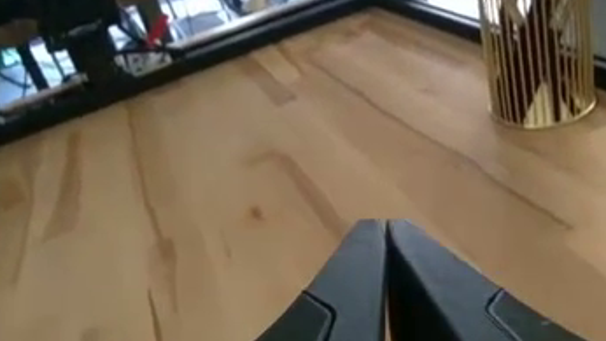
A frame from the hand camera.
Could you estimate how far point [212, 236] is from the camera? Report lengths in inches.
15.9 in

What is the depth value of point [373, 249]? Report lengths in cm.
9.0 cm

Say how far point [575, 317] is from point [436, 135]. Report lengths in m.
0.198 m

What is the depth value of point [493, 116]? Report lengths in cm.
43.5 cm

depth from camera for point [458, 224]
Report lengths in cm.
34.2 cm

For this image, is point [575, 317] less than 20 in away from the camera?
yes

